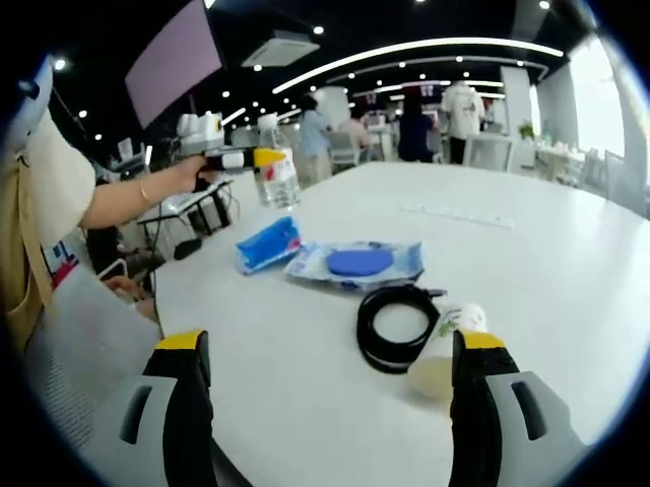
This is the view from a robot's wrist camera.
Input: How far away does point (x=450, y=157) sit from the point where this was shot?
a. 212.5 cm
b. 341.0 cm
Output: a.
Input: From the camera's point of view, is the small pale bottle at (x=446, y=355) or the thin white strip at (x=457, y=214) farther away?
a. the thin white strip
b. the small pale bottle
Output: a.
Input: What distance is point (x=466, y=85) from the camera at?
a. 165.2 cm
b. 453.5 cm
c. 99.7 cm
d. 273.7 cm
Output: a.
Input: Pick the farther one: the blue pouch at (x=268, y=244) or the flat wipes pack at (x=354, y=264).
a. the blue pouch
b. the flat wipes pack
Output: a.
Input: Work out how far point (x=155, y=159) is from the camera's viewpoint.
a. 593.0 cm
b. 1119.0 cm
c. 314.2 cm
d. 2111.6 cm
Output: c.
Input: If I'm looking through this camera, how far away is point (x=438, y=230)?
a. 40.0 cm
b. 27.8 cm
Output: a.
